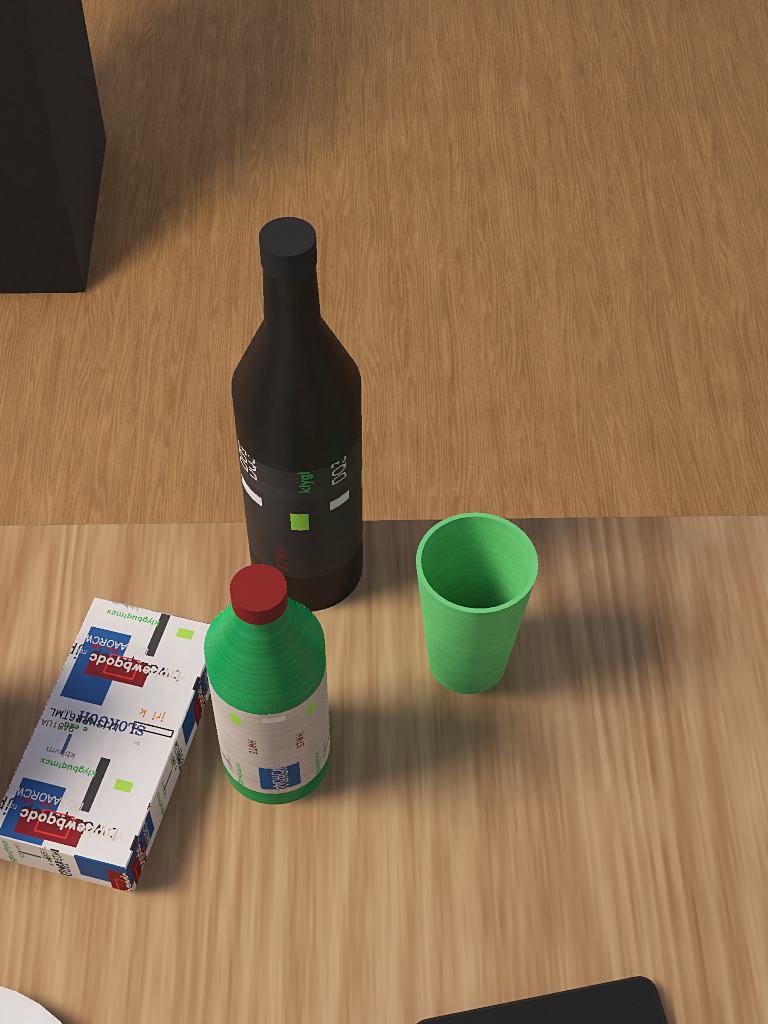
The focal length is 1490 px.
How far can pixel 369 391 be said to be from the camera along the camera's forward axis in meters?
1.992

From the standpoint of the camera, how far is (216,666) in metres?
0.813

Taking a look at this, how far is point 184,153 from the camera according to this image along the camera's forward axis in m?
2.278

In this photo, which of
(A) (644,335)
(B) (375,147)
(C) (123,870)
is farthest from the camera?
(B) (375,147)

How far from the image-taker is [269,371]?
83.3 cm

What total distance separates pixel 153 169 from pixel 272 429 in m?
1.511

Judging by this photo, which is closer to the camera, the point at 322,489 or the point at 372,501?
the point at 322,489

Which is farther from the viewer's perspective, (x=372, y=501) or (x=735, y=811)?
(x=372, y=501)

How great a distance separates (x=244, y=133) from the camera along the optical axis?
90.84 inches

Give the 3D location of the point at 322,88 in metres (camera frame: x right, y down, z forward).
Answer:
(-0.098, -0.674, 2.375)

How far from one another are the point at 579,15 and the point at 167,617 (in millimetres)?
1845

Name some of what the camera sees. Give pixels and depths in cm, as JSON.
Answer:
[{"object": "box", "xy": [108, 747], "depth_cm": 89.5}, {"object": "cup", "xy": [476, 579], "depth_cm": 94.9}]

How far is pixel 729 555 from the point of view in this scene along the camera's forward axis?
3.370ft

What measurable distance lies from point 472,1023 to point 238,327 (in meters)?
1.369

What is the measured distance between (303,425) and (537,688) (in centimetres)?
24.7

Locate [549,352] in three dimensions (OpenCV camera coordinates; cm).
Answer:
(22.6, -21.8, 203.6)

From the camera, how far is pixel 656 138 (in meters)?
2.307

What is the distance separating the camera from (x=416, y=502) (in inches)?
74.05
